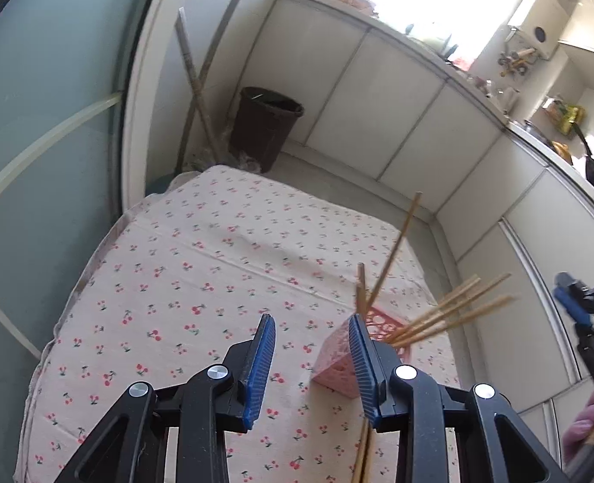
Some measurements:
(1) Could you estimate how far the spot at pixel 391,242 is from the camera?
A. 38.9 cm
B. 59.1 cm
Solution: B
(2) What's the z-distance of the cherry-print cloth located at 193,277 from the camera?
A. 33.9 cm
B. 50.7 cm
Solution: A
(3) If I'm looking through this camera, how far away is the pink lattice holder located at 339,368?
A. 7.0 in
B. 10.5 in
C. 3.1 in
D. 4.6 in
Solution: B
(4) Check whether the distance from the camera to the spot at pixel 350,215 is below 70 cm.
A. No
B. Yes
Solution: B
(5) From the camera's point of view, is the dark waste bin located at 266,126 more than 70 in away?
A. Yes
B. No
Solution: B
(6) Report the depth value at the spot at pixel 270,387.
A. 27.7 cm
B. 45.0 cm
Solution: A
